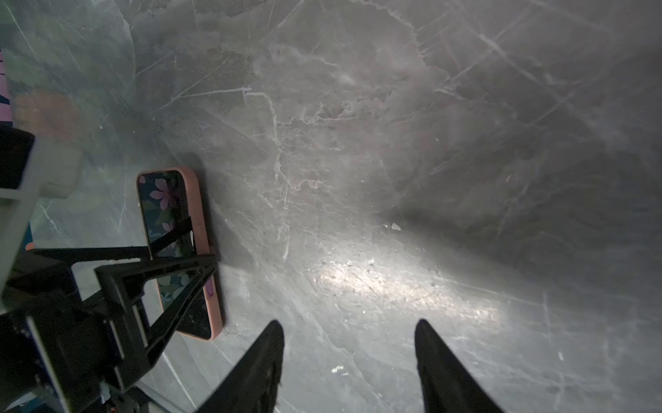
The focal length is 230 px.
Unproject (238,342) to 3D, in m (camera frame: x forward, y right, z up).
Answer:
(0.217, -0.101, -0.127)

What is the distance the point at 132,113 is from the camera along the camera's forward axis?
24.5 cm

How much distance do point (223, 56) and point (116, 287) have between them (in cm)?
16.6

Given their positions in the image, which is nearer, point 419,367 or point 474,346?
point 419,367

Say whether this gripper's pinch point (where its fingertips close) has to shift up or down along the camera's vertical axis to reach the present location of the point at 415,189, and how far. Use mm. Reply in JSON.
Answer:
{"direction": "up", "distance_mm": 56}

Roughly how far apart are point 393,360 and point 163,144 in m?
0.27

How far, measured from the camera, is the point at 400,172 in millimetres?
138

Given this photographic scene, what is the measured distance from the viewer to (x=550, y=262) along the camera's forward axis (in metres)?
0.11

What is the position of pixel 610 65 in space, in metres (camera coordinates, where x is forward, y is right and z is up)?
(0.098, 0.112, 0.054)

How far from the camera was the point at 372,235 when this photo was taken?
150 millimetres

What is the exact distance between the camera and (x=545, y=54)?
106 millimetres

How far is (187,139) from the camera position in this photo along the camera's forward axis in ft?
0.70

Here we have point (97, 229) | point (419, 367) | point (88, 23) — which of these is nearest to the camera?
point (419, 367)

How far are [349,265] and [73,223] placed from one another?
1.436ft

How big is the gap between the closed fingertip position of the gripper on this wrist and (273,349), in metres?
0.03

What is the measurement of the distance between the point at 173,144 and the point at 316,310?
0.20 metres

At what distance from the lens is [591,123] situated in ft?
0.34

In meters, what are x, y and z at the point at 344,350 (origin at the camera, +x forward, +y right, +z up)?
(0.169, -0.001, -0.104)

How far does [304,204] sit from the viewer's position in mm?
169

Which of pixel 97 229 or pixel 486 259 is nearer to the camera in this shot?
pixel 486 259

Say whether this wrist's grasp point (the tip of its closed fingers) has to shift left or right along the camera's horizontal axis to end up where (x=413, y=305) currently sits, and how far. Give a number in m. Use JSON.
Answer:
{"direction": "right", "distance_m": 0.043}

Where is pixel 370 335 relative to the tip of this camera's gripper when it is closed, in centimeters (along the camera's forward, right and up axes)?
(6.5, 1.8, -3.7)

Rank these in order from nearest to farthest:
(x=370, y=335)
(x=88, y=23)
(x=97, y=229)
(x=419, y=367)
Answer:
(x=419, y=367) → (x=370, y=335) → (x=88, y=23) → (x=97, y=229)

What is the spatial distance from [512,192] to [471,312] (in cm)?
6.6

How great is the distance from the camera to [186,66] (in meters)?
0.20

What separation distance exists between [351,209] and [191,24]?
0.20 metres

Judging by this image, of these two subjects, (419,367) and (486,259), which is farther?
(486,259)
